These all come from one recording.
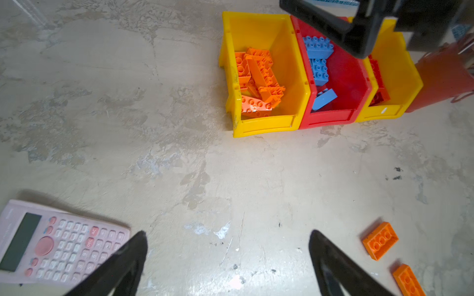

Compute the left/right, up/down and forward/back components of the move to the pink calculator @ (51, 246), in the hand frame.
0.221 metres left, 0.117 metres down, 0.074 metres forward.
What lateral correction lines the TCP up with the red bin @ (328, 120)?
0.190 metres right.
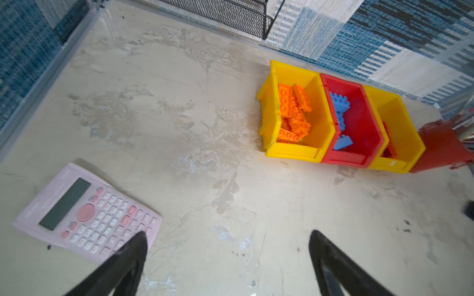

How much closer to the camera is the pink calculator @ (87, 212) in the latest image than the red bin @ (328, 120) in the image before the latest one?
0.087 metres.
